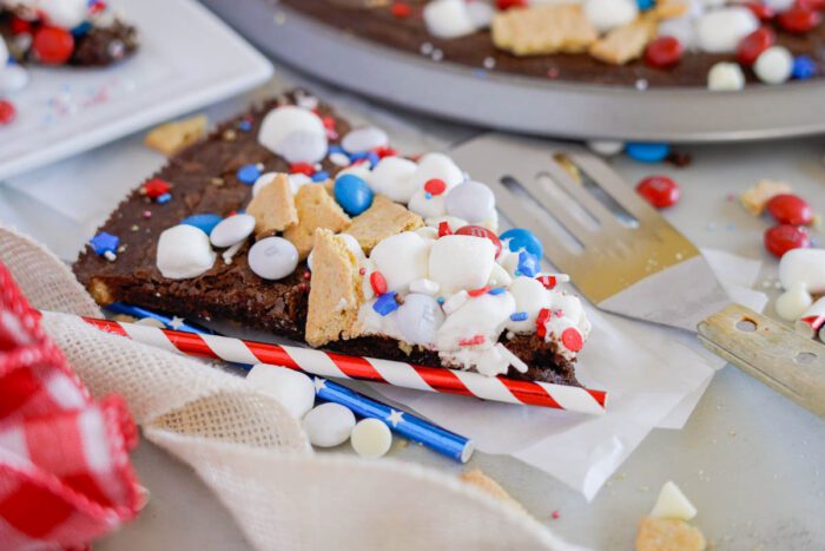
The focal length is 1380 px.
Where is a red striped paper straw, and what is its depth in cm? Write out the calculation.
Pixel: (362, 367)
Edge pixels: (83, 317), (606, 402)
Apparent span = √((606 - 83)² + (402 - 317)²) = 530 px
Actual span ≈ 14.7 cm
Distance from the camera = focal length × actual span / apparent span = 1380 × 14.7 / 530 = 38.3 cm
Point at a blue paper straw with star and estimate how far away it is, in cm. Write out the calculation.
Pixel: (397, 420)
Edge pixels: (315, 384), (472, 454)
Apparent span = √((472 - 315)² + (454 - 384)²) = 172 px
Actual span ≈ 4.7 cm
Distance from the camera = focal length × actual span / apparent span = 1380 × 4.7 / 172 = 37.7 cm
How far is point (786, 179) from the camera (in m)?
0.467
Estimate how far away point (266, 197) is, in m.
0.416
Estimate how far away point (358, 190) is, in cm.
41.4
